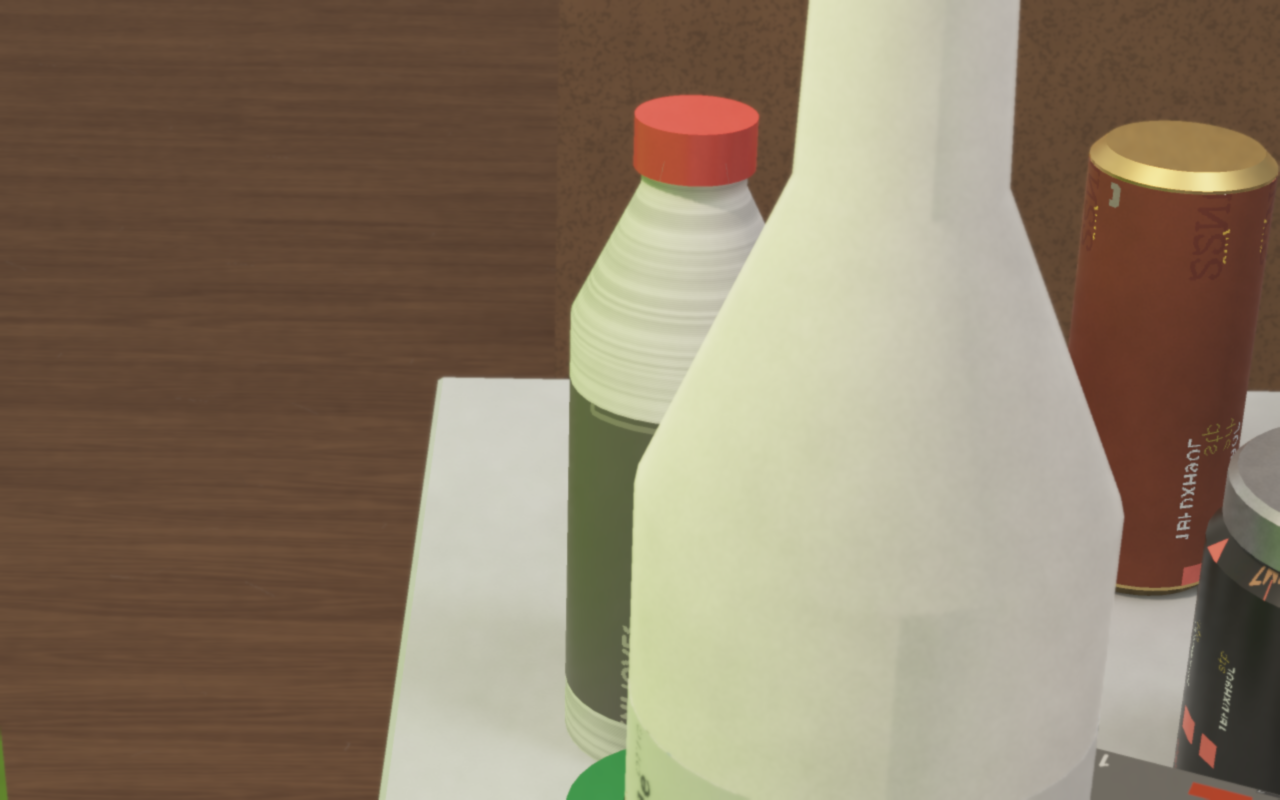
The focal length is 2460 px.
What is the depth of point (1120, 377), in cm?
70.8
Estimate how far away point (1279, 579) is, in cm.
57.3
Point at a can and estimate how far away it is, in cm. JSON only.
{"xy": [1169, 328], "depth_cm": 69.6}
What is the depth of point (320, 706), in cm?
194.6
